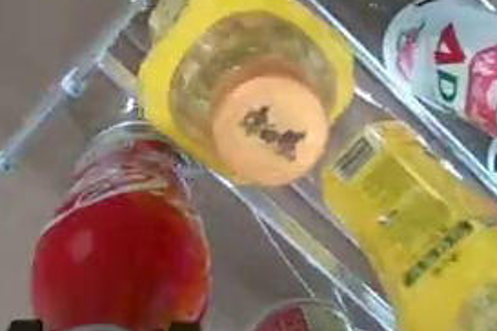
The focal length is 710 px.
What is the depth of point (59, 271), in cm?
17.3
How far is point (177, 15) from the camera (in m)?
0.23
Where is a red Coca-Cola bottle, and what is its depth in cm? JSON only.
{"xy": [124, 260], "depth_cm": 17.1}
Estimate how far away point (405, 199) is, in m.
0.30
